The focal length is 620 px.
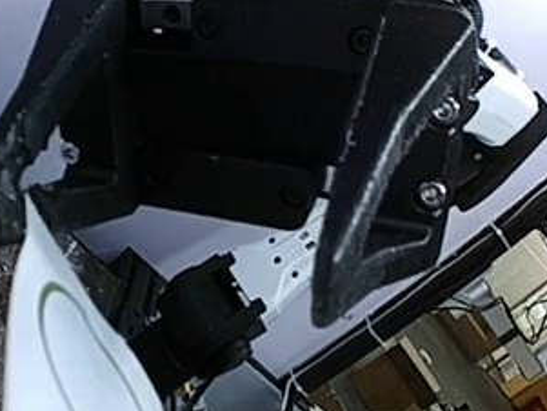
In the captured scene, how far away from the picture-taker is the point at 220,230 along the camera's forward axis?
0.74 meters

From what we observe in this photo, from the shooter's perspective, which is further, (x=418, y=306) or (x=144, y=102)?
(x=418, y=306)

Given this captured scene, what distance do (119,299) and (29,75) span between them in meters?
0.54

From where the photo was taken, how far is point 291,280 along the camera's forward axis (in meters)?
0.51

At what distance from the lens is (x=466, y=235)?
2.492 ft

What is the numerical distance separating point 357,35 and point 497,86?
28.9 centimetres

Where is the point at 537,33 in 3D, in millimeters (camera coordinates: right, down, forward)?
(308, -198, 664)

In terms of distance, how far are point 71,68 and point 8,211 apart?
0.131 feet

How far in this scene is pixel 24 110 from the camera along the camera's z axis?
0.395ft

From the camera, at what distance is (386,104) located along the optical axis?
0.12 metres

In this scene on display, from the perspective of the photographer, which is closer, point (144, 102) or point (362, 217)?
point (362, 217)

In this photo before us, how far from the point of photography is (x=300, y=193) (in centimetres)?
17.4

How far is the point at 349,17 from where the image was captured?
0.489 feet

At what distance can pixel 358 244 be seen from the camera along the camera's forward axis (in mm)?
105

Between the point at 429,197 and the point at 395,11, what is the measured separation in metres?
0.05

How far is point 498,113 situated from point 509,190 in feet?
1.12

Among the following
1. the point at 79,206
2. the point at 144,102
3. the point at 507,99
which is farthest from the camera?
the point at 507,99

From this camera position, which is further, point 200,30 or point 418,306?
point 418,306

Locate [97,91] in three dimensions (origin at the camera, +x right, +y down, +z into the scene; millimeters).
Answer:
(-46, -30, 158)

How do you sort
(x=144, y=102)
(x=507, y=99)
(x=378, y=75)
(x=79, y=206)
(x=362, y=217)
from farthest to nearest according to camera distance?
1. (x=507, y=99)
2. (x=144, y=102)
3. (x=79, y=206)
4. (x=378, y=75)
5. (x=362, y=217)

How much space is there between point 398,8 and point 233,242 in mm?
622

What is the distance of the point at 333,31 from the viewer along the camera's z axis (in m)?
0.15

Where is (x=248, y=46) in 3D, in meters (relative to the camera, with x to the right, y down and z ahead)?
(-0.006, -0.041, 0.160)
